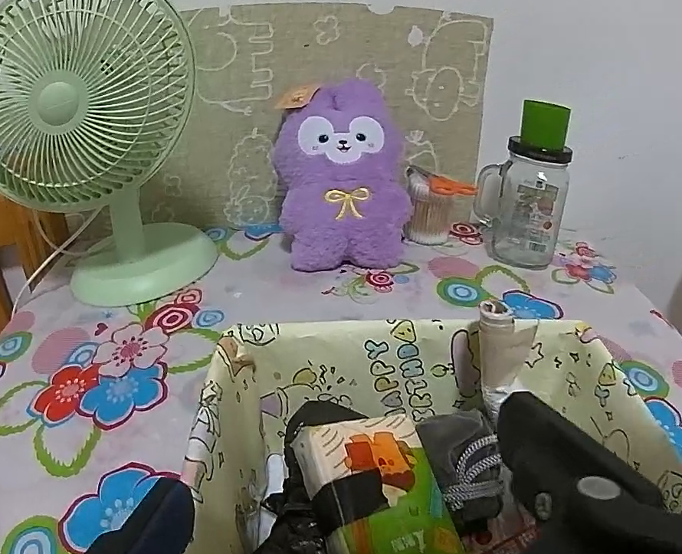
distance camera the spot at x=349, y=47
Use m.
Approx. 0.528 m
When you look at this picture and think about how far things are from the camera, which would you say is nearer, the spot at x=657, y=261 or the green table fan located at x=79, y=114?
The green table fan located at x=79, y=114
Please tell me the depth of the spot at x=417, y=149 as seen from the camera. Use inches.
Approx. 23.3 in
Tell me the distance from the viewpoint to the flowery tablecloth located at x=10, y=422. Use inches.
Approx. 11.6 in
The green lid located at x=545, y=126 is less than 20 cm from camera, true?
Nope
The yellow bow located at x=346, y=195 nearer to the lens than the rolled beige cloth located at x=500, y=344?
Nope
